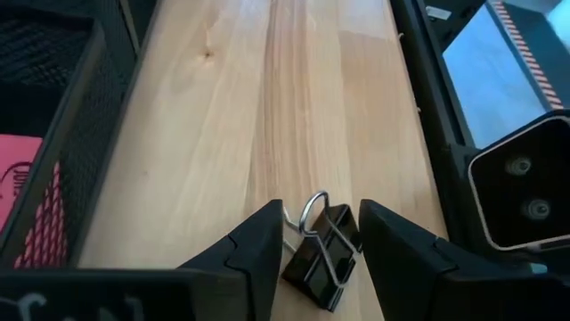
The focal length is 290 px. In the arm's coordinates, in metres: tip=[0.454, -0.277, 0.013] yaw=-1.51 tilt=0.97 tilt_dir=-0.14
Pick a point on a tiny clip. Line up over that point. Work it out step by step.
Tiny clip: pixel (319, 267)
Going straight down, the gripper lands at: (300, 230)
Error right in the image ≈ 0.004 m
Error up in the image ≈ -0.017 m
Image right, in the arm's axes = (cos(yaw), sin(yaw)) = (cos(-1.51), sin(-1.51)) = (0.061, -0.998)
Image up, in the arm's axes = (-sin(yaw), cos(yaw)) = (0.998, 0.061)
Move = error right * image right + error up * image up = 0.004 * (0.061, -0.998) + (-0.017) * (0.998, 0.061) = (-0.017, -0.005) m
New position = tip + move = (0.454, -0.277) + (-0.017, -0.005) = (0.437, -0.282) m
Length of the move = sqrt((-0.017)^2 + (-0.005)^2) = 0.018 m
Lined up already (within 0.02 m)? 0.018 < 0.02, so yes
